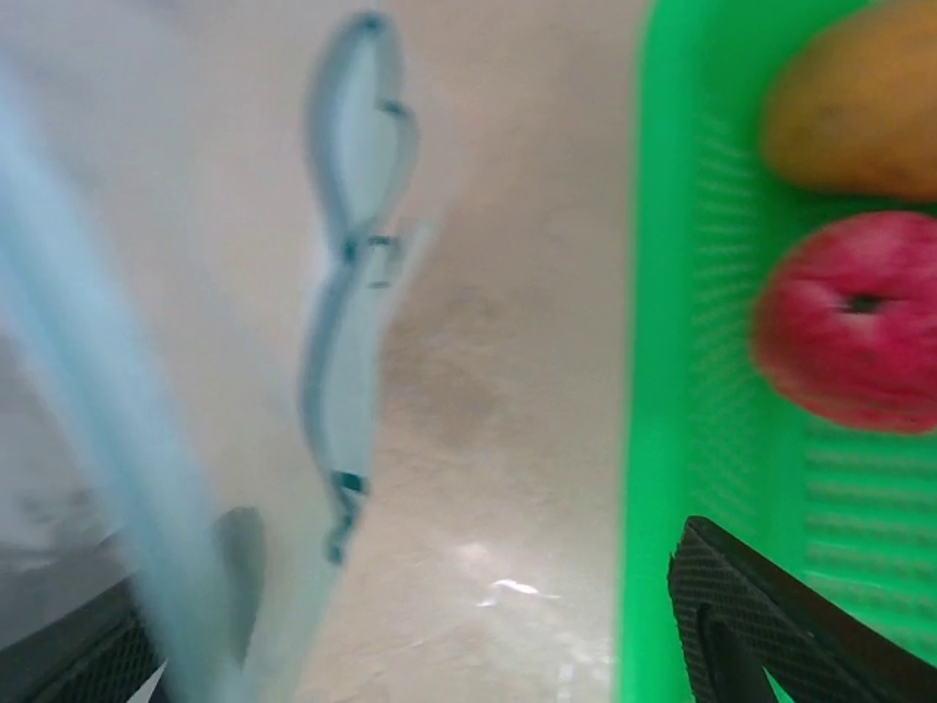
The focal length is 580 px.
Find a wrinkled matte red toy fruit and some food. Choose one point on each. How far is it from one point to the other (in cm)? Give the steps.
Wrinkled matte red toy fruit: pixel (844, 330), depth ≈ 16.3 cm
Food: pixel (851, 110), depth ≈ 17.9 cm
Gap in the image plane ≈ 7.1 cm
Depth gap = 17.9 - 16.3 = 1.6 cm
Distance = √(gap in the image plane² + depth gap²) = √(7.1² + 1.6²) = 7.3 cm
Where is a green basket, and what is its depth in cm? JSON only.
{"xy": [838, 504], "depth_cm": 21.3}
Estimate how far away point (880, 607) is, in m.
0.203
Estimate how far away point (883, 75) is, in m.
0.173
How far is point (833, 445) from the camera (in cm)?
21.6
